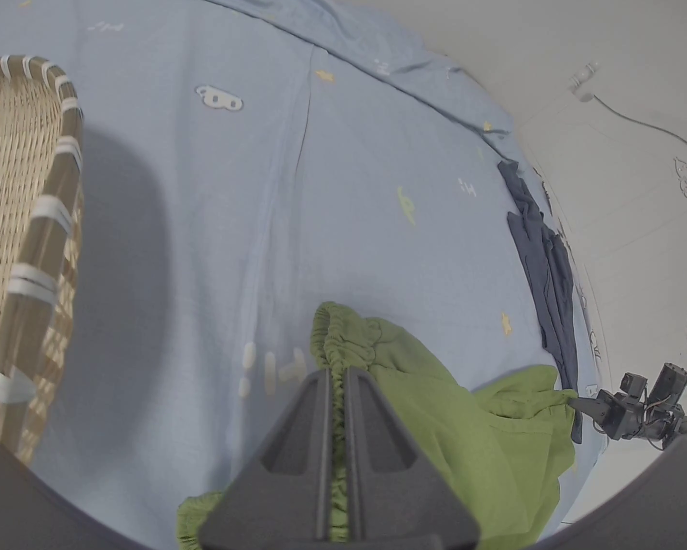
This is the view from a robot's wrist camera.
is point [432, 198] closer than 20 inches to the camera
Answer:
Yes.
Tell me the distance between the camera and point [148, 198]. Answer in inches. Leave out the unit.
Answer:
5
From where the camera stands, is point [298, 23] or point [224, 145] closer?
Answer:
point [224, 145]
how about point [149, 394], is it farther than 7 inches from the camera
Answer:
No.
What's the range from the camera to point [207, 142]? Answer in inches. Leave out the unit.
Answer:
7
